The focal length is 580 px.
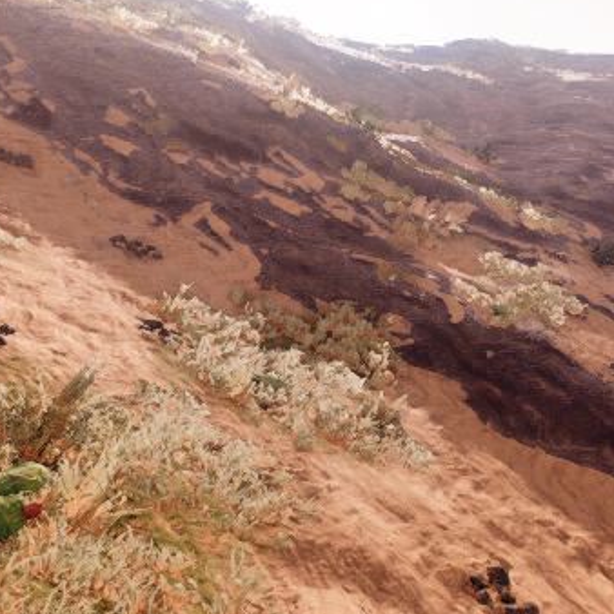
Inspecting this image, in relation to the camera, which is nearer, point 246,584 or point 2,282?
point 246,584

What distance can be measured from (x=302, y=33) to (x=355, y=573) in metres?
27.1

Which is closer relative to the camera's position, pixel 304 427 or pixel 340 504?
pixel 340 504

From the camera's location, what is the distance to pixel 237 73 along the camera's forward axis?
14.0 metres

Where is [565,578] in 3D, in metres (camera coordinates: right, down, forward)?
(1.92, 2.01, 4.18)

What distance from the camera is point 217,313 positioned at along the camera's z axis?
6.12 metres

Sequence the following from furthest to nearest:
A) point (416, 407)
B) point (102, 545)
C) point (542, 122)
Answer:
point (542, 122), point (416, 407), point (102, 545)

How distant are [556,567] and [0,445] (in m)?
3.87

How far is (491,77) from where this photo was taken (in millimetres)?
28393

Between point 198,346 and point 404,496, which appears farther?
point 198,346

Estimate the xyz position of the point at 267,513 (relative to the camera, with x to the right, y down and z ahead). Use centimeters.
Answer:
(-20, 111, 309)

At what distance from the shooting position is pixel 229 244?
858cm

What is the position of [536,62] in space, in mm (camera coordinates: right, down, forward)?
(13357, -14105, 33626)

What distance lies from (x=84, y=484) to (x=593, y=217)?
14509 mm

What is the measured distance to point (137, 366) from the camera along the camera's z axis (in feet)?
14.5

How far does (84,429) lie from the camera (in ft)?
9.84

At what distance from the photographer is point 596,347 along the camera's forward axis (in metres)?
8.32

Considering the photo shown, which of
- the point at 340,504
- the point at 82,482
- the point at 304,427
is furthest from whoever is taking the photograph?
the point at 304,427

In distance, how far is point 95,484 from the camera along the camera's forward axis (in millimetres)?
2519

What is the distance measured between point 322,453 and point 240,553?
1684 mm

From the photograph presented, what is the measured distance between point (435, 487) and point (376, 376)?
1.90 metres

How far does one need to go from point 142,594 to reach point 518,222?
12123mm

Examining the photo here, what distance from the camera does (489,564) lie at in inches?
153
